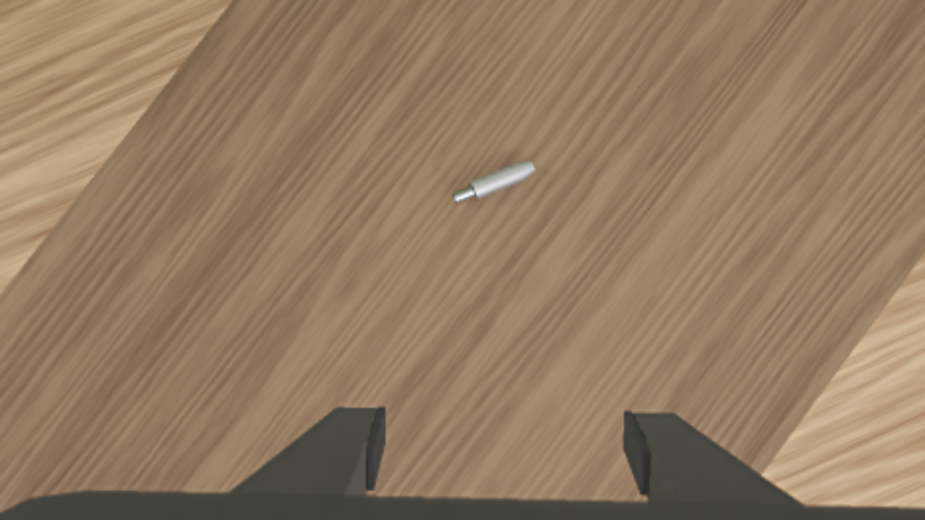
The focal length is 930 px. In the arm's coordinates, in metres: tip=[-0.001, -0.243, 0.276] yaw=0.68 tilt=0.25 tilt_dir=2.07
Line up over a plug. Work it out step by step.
Plug: at (496, 182)
Going straight down, the gripper lands at: (459, 342)
Error right in the image: about 0.018 m
Error up in the image: about 0.079 m
Image right, in the arm's axes = (cos(yaw), sin(yaw)) = (cos(0.68), sin(0.68)) = (0.778, 0.629)
Image up, in the arm's axes = (-sin(yaw), cos(yaw)) = (-0.629, 0.778)
Move = error right * image right + error up * image up = 0.018 * (0.778, 0.629) + 0.079 * (-0.629, 0.778) = (-0.036, 0.073) m
New position = tip + move = (-0.001, -0.243) + (-0.036, 0.073) = (-0.037, -0.170) m
Distance to move = sqrt((-0.036)^2 + 0.073^2) = 0.081 m
Lined up to begin with (within 0.02 m)? 0.081 >= 0.02, so no
